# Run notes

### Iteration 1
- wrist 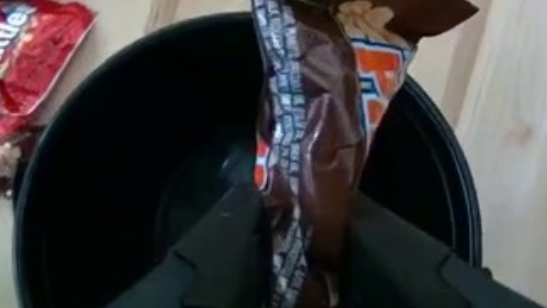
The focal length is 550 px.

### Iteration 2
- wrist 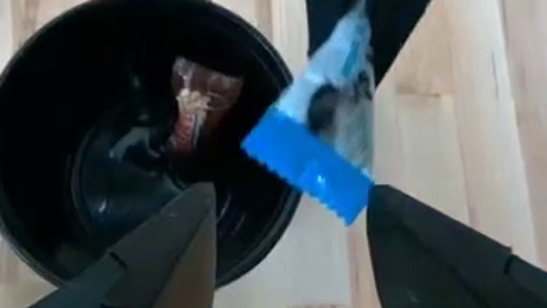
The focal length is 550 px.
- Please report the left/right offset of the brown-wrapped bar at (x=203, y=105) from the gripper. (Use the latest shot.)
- 3.4 cm left
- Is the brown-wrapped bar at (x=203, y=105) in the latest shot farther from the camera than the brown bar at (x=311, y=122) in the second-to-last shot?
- yes
